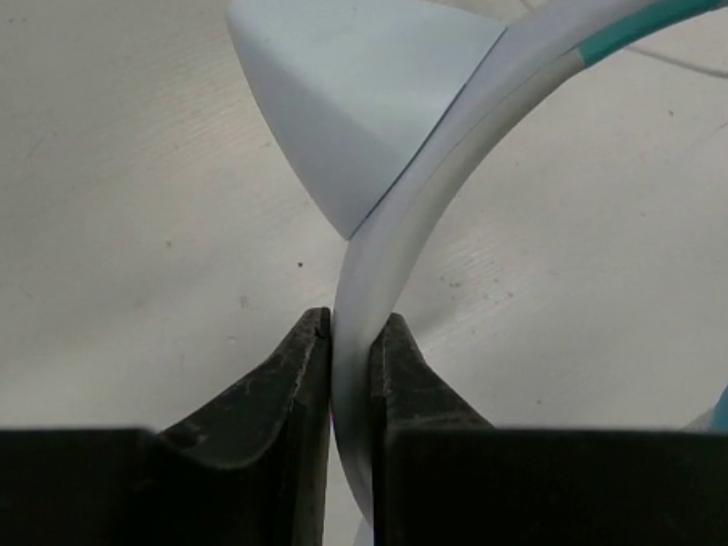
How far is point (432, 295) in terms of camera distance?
338 mm

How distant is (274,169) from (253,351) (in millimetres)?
91

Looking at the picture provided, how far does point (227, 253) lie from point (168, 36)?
0.346ft

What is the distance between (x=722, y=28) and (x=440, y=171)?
351 millimetres

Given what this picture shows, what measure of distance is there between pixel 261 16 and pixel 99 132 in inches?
8.00

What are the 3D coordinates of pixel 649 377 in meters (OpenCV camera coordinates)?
(0.173, 0.063, 0.378)

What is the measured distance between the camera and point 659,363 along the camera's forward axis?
0.379 m

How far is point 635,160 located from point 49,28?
0.312 meters

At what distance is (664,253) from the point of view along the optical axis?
1.220 feet

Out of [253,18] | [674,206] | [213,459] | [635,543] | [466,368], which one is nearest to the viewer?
[635,543]

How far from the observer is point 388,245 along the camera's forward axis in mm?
114

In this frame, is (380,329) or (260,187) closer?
(380,329)

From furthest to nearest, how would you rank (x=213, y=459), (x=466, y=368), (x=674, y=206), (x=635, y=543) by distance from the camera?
(x=674, y=206) > (x=466, y=368) > (x=213, y=459) > (x=635, y=543)

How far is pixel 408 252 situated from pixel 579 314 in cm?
27.3

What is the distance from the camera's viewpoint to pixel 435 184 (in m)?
0.110

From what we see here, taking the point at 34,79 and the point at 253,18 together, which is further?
the point at 34,79

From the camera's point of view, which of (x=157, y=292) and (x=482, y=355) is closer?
(x=157, y=292)

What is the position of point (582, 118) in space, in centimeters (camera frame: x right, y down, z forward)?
(12.3, -8.7, 34.9)

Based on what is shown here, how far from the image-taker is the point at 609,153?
35.6 cm

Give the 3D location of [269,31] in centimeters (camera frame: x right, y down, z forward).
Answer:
(-1.7, -4.4, 11.5)

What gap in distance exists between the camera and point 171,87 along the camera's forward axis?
0.295m

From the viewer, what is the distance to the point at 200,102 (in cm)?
29.9

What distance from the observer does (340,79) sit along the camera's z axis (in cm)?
11.0
